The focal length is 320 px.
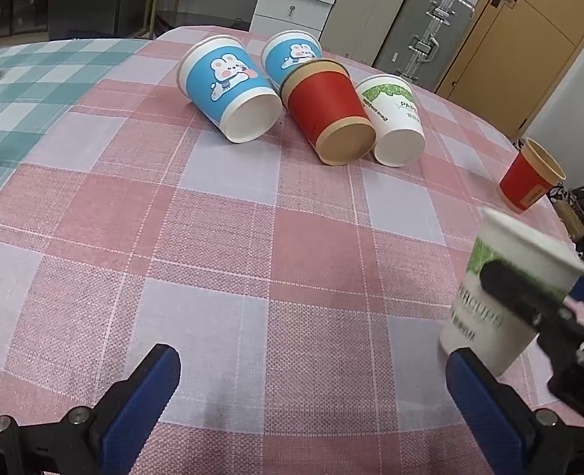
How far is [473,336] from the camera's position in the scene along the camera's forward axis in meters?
0.154

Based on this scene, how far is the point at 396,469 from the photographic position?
0.136m

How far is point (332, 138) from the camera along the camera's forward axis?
0.830 ft

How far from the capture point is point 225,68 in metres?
0.233

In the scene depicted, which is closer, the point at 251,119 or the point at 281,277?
the point at 281,277

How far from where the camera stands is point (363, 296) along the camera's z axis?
20.4 cm

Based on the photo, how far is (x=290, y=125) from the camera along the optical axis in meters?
0.308

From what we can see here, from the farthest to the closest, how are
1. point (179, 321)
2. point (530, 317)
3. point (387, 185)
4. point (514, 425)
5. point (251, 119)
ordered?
point (387, 185), point (251, 119), point (179, 321), point (530, 317), point (514, 425)

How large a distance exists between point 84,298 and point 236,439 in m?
0.112

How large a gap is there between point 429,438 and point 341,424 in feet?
0.198

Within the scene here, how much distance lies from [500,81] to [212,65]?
8.290 ft

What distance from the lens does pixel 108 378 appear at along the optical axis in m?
0.130

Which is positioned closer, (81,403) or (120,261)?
(81,403)

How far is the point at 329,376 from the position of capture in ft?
0.539

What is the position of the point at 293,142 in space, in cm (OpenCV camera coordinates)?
(0.1, -8.9, 29.0)

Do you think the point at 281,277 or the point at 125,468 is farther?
the point at 281,277

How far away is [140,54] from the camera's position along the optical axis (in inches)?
13.60

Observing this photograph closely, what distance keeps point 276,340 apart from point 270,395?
0.032 m

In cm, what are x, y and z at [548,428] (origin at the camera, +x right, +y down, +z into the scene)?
(6.5, 4.8, 5.0)

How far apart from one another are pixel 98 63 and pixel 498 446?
2.400 ft

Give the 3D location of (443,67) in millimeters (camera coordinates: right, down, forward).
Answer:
(781, -914, 1386)

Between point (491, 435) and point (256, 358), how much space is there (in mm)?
123

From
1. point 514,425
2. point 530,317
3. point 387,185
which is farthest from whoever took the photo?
point 387,185
